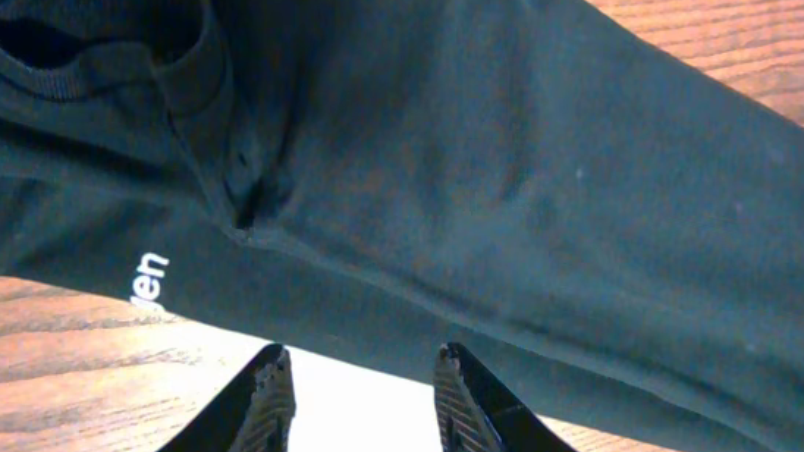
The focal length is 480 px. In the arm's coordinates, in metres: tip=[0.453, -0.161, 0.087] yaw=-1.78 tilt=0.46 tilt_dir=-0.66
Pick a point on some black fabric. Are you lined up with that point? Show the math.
Black fabric: at (352, 153)
Spot straight below the gripper: (312, 275)
Gap right in the image ≈ 0.015 m
Gap up in the image ≈ 0.047 m
Image right, in the arm's axes = (cos(yaw), sin(yaw)) = (cos(-1.78), sin(-1.78)) = (-0.208, -0.978)
Image up, in the arm's axes = (-sin(yaw), cos(yaw)) = (0.978, -0.208)
Move = gap right · image right + gap up · image up = 0.015 · (-0.208, -0.978) + 0.047 · (0.978, -0.208) = (0.043, -0.024) m
Target = tip + move = (0.453, -0.161) + (0.043, -0.024) = (0.496, -0.185) m
Length of the move = √(0.043² + (-0.024)²) = 0.049 m
Lined up (within 0.02 m)? 0.049 ≥ 0.02, so no
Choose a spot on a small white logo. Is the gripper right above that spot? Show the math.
Small white logo: at (147, 286)
Spot straight below the gripper: (312, 275)
Gap right in the image ≈ -0.060 m
Gap up in the image ≈ -0.001 m
Image right, in the arm's axes = (cos(yaw), sin(yaw)) = (cos(-1.78), sin(-1.78)) = (-0.208, -0.978)
Image up, in the arm's axes = (-sin(yaw), cos(yaw)) = (0.978, -0.208)
Move = gap right · image right + gap up · image up = -0.060 · (-0.208, -0.978) + (-0.001) · (0.978, -0.208) = (0.012, 0.059) m
Target = tip + move = (0.453, -0.161) + (0.012, 0.059) = (0.465, -0.102) m
Length of the move = √(0.012² + 0.059²) = 0.060 m
Lined up (within 0.02 m)? 0.060 ≥ 0.02, so no
